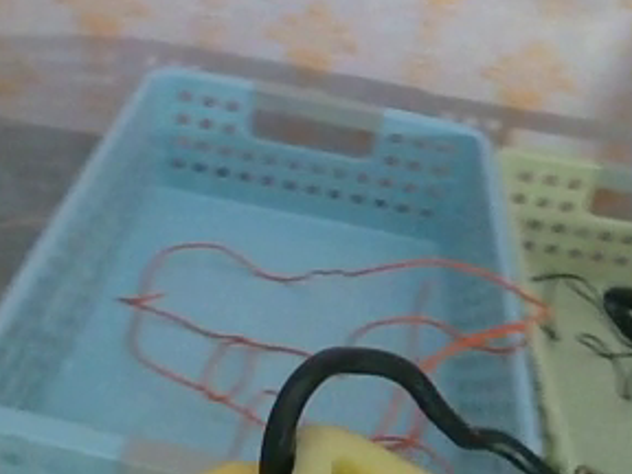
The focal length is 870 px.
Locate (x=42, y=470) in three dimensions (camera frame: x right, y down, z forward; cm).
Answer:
(-9.6, 8.2, 30.5)

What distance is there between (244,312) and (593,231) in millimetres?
222

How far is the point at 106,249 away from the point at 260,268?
0.310 feet

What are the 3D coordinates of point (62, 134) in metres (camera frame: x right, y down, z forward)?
(-0.179, -0.072, 0.595)

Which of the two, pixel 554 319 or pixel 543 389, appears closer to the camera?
pixel 543 389

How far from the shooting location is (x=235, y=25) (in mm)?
556

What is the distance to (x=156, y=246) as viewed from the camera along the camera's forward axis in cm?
50.8

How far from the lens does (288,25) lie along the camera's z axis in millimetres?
555

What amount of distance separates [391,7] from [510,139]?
0.416 ft

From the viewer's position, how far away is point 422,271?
536 millimetres

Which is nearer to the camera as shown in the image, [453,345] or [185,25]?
[453,345]

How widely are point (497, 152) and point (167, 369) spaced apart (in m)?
0.229

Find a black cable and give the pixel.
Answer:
(354, 363)

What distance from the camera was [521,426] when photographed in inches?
13.35

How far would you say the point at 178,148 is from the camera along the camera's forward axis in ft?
1.778

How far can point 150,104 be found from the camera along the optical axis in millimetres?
508

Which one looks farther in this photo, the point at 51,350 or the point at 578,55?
the point at 578,55

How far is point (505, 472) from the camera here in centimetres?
34.2
